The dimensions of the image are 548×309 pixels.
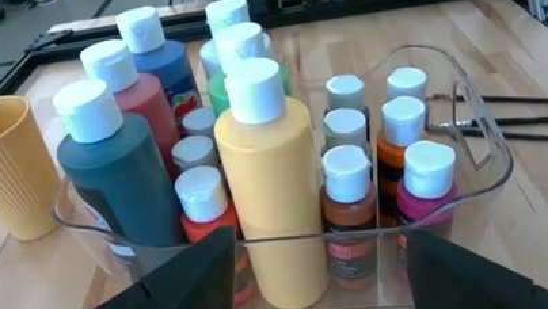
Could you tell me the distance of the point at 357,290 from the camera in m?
0.267

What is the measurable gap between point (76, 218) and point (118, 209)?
55 mm

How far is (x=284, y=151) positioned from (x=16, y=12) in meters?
4.337

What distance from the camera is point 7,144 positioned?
0.332 m

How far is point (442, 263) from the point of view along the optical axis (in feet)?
0.278

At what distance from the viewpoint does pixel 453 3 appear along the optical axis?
0.648m

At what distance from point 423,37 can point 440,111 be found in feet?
0.582

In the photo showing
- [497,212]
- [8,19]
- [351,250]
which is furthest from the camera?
[8,19]

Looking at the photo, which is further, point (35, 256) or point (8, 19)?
point (8, 19)

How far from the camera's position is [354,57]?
0.562 metres

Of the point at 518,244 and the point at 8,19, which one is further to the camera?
the point at 8,19

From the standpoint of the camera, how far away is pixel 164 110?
0.279m

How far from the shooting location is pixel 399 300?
0.906 feet

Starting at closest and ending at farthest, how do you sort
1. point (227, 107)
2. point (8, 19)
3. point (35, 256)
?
point (227, 107)
point (35, 256)
point (8, 19)

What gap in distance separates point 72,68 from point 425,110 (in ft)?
1.883

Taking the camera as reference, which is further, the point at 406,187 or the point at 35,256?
the point at 35,256

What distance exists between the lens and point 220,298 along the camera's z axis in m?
0.089

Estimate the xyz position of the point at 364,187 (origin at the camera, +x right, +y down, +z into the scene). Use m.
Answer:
(0.050, 0.019, 0.244)

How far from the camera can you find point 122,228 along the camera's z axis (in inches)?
9.51

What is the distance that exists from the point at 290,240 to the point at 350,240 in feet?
0.104

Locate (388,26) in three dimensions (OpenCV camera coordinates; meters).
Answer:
(0.162, -0.180, 0.620)

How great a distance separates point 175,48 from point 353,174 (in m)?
0.161

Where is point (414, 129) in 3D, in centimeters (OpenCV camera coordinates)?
(8.6, -1.5, 26.7)
